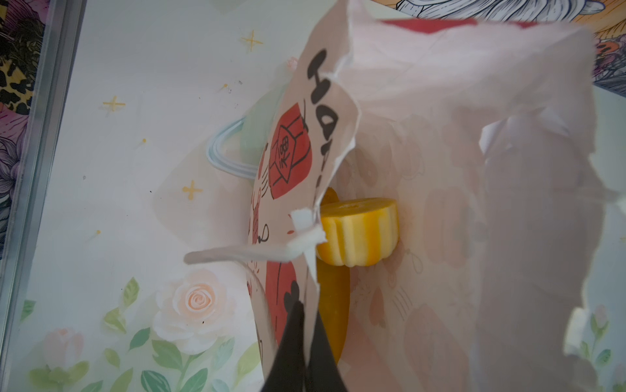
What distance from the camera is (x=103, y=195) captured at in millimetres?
266

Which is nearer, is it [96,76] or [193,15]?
[96,76]

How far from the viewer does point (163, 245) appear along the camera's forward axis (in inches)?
10.95

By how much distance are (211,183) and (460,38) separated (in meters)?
0.286

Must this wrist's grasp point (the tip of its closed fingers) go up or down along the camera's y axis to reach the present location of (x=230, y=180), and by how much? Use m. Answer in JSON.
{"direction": "up", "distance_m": 0.062}

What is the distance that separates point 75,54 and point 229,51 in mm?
182

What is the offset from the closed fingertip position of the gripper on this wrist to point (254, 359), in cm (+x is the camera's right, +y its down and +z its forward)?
(-7.0, 16.5, 20.2)

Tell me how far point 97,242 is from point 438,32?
0.366 meters

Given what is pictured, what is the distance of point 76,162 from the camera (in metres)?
0.262

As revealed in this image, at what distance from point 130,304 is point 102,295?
3.1 centimetres

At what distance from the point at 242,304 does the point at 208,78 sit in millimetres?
292

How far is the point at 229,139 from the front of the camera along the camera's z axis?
303 mm

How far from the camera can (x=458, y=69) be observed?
3.59 inches

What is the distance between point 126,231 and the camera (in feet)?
0.884

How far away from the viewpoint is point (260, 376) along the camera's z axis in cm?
29.8

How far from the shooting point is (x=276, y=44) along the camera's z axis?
327 millimetres

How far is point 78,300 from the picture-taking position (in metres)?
0.254

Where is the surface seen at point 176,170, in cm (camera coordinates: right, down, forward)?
(-16.9, -2.3, 28.6)

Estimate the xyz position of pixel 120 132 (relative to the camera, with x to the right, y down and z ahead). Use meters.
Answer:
(-0.231, -0.066, 0.274)

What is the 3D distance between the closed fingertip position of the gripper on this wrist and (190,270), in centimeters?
24.5

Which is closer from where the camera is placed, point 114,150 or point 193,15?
point 114,150

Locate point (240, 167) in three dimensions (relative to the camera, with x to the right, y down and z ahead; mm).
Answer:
(-92, -29, 305)

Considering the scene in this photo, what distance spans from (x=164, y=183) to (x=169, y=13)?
0.702ft

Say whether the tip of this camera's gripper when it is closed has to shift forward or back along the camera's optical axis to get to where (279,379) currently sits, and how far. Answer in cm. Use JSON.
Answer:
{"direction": "back", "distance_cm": 3.7}
